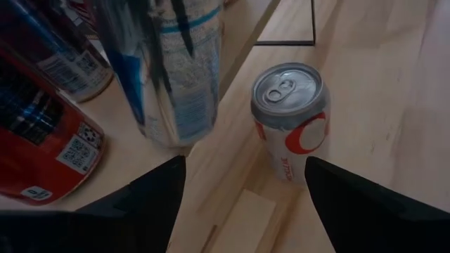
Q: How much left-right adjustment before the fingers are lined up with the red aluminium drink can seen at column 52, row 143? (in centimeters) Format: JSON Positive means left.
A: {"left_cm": 10.9}
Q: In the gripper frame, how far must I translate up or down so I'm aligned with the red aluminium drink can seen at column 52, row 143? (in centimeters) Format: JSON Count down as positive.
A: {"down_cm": -0.4}
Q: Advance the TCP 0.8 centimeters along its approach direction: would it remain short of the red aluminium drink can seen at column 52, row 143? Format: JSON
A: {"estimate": true}
